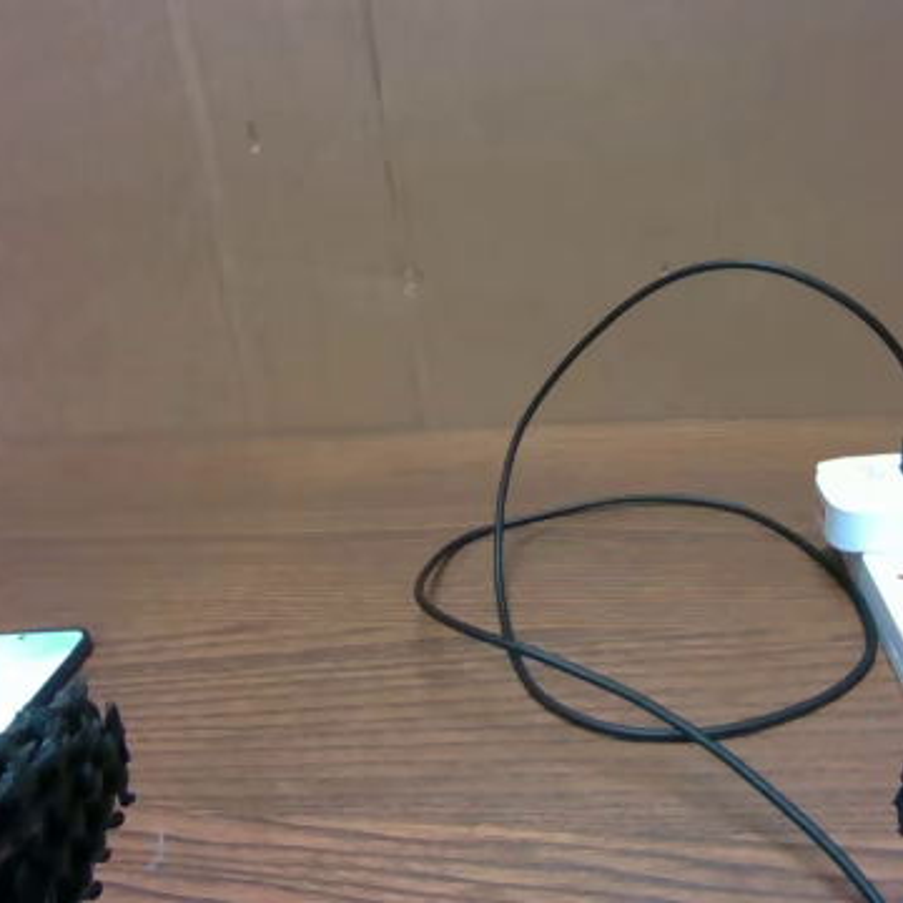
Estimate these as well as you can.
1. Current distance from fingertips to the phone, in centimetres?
41.0cm
